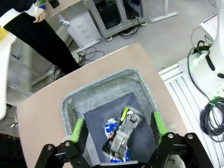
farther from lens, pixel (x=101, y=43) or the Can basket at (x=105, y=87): pixel (x=101, y=43)
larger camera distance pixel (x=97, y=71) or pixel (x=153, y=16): pixel (x=153, y=16)
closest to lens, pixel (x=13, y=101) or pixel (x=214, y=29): pixel (x=214, y=29)
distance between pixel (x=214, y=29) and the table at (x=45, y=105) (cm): 81.6
